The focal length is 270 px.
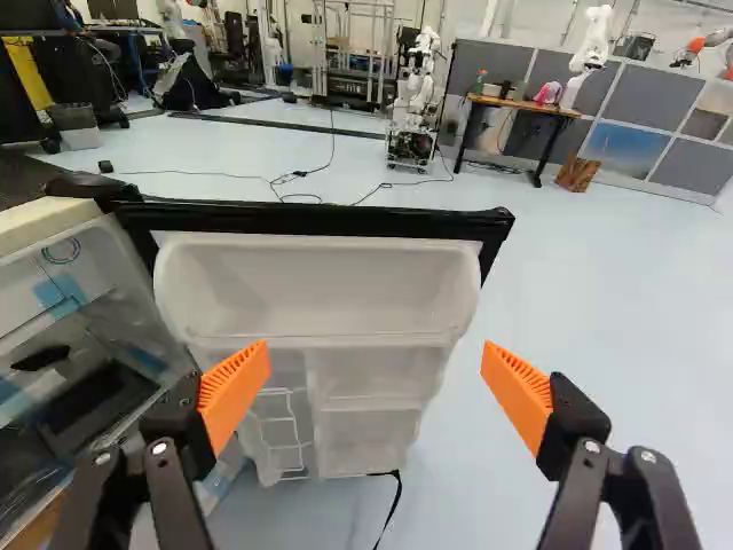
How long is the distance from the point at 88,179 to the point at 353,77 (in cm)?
618.9

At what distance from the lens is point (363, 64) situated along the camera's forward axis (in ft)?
18.980

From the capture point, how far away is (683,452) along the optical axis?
3.143ft

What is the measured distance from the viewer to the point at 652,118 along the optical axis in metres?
2.830

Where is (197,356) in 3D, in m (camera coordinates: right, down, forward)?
(-0.247, 0.096, 0.371)

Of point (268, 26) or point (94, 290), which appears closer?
point (94, 290)

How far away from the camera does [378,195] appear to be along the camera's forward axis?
248.2cm

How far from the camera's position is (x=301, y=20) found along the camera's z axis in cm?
734.5

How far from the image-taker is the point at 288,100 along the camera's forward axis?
563.8cm

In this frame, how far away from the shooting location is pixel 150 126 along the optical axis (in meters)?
3.498

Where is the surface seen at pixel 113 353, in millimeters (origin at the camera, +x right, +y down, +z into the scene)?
(-600, 152, 608)

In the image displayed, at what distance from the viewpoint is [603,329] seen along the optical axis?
1.410 metres

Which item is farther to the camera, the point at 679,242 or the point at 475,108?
the point at 475,108

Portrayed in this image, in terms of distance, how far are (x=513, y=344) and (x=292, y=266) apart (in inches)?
47.68

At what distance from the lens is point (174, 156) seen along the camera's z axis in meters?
2.758

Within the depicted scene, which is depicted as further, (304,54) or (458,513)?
(304,54)

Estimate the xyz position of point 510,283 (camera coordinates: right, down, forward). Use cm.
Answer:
(78.8, -1.9, 163.4)

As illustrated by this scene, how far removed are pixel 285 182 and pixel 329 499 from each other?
8.029ft

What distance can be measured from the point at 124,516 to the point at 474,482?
3.091ft

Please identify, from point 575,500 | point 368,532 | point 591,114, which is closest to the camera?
point 575,500

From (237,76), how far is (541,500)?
29.385 feet

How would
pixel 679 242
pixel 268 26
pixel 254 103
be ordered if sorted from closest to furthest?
pixel 679 242, pixel 254 103, pixel 268 26

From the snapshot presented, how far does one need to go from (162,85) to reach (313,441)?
557.6cm
